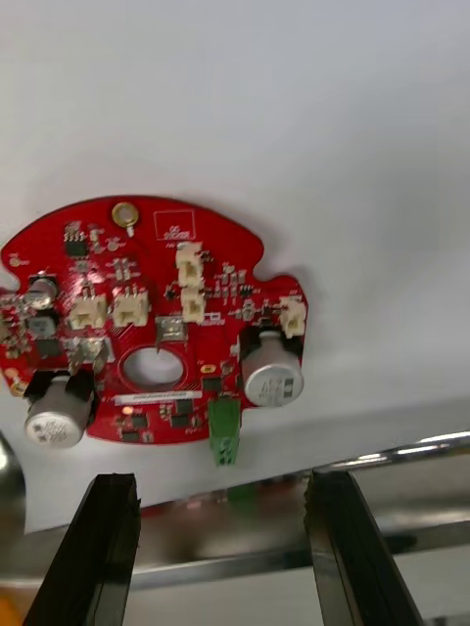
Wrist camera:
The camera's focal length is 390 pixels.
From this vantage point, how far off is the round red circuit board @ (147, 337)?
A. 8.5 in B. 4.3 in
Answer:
B. 4.3 in
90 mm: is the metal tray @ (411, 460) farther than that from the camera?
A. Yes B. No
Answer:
A. Yes
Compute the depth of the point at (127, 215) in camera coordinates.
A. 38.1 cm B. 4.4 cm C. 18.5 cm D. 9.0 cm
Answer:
D. 9.0 cm
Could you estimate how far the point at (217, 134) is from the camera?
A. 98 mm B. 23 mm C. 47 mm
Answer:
A. 98 mm
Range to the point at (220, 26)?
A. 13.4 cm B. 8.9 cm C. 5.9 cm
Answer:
B. 8.9 cm
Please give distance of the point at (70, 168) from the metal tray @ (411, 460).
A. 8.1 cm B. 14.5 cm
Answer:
B. 14.5 cm
